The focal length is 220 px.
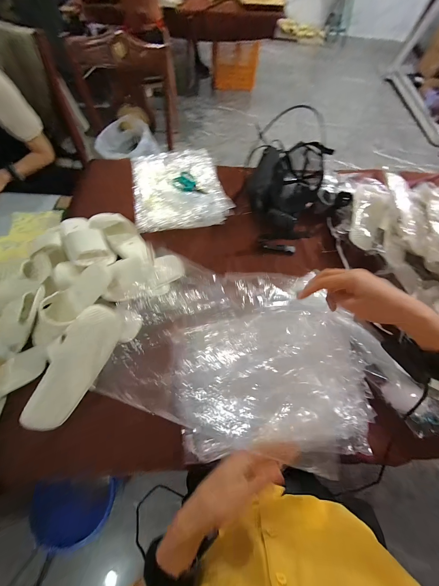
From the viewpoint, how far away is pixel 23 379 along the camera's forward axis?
0.561m

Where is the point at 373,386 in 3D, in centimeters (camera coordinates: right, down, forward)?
(39.1, 23.8, 56.2)

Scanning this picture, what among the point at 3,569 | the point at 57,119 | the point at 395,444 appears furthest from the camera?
the point at 57,119

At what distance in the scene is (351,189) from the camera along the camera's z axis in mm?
776

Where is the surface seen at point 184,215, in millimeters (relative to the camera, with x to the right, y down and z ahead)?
(-116, -255, 727)

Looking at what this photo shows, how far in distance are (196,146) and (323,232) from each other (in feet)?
6.303

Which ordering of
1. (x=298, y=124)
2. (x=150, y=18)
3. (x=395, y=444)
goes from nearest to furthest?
1. (x=395, y=444)
2. (x=298, y=124)
3. (x=150, y=18)

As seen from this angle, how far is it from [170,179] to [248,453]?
0.857 metres

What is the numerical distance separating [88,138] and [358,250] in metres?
1.516

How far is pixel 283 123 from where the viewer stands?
1.394m

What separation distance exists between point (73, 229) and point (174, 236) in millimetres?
288

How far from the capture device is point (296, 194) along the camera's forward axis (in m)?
0.809

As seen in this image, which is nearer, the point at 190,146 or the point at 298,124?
the point at 298,124

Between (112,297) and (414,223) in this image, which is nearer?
(112,297)

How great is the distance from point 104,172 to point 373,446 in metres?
1.259

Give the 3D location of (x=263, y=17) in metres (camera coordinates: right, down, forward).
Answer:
(0.370, -2.313, 1.855)

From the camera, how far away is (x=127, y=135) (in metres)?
1.132

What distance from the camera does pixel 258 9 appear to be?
1.813 meters

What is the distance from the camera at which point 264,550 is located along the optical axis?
25.5 centimetres

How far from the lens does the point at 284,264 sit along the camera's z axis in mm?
715

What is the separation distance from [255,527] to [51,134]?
1.607m

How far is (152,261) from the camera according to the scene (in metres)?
0.614

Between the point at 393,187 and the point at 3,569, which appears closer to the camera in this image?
the point at 393,187
